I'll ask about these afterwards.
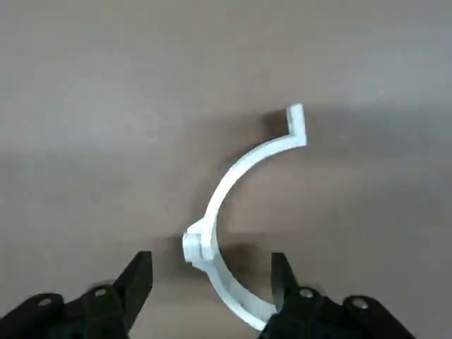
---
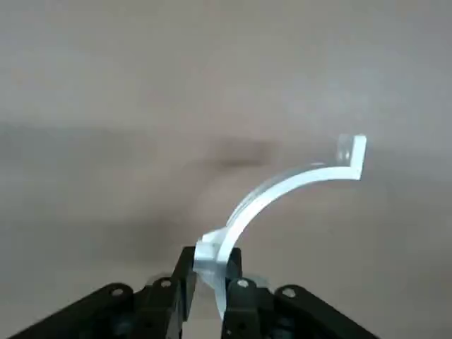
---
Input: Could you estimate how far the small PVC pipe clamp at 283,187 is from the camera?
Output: 13.3 centimetres
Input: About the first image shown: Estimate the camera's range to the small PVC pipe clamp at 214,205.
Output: 15.2 centimetres
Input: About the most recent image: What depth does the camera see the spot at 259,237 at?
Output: 22.2 centimetres
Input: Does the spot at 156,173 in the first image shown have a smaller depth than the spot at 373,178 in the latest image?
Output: yep
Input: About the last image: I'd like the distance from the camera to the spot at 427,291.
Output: 25.2 centimetres
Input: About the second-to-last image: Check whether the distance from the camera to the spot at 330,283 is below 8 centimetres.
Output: nope
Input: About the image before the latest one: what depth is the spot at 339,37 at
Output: 15.1 centimetres
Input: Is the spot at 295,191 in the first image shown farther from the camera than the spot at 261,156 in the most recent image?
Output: nope
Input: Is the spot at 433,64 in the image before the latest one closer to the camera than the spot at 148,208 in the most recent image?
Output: yep
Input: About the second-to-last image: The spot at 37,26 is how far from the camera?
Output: 15.7 centimetres
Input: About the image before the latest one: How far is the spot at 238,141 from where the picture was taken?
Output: 16.3 centimetres
